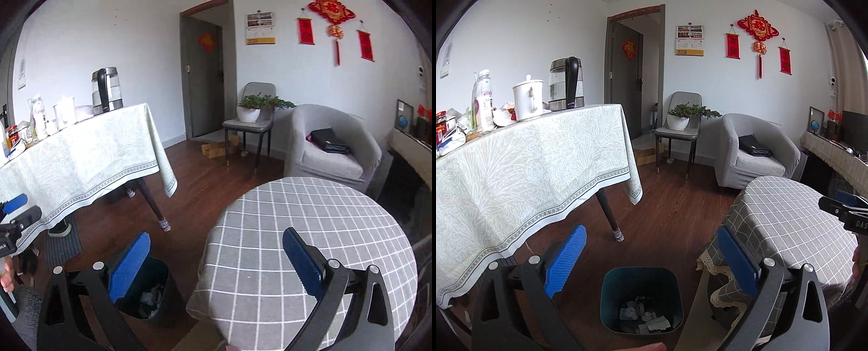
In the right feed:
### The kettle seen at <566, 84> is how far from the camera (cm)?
44.7

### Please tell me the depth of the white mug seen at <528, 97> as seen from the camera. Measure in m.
0.292

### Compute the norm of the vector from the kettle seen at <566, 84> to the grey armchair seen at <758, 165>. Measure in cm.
130.7

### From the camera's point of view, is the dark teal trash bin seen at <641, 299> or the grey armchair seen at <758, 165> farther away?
grey armchair

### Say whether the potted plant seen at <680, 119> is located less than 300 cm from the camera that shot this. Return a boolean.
true

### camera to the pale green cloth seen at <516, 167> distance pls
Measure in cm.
28.9

